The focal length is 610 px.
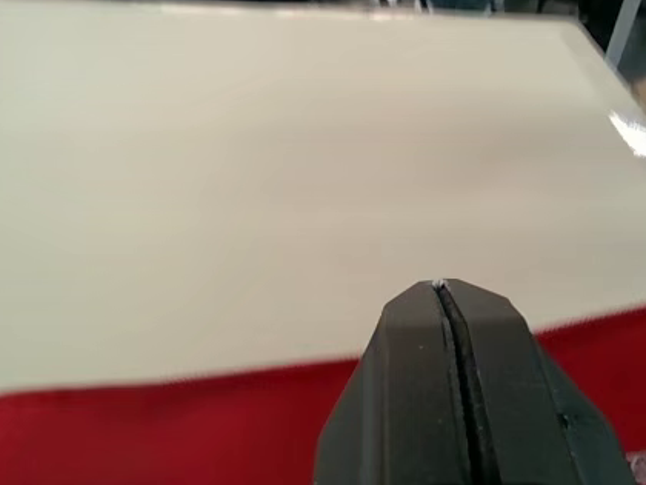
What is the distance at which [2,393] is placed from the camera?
0.714 feet

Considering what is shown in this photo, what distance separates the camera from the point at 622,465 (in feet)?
0.19

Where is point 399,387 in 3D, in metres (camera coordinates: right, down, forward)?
(0.009, 0.016, 0.066)

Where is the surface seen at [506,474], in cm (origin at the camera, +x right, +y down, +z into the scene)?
(1.8, 2.2, 5.6)

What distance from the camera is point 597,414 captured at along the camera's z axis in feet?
0.21

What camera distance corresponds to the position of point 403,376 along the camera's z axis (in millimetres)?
68

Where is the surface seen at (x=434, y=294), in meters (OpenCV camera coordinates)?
(0.016, 0.008, 0.087)

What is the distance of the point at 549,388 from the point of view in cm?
6.5

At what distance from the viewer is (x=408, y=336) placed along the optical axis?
0.242 feet

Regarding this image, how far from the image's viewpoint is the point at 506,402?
0.206 feet

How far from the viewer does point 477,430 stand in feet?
0.20

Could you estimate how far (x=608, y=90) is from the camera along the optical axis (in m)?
0.42
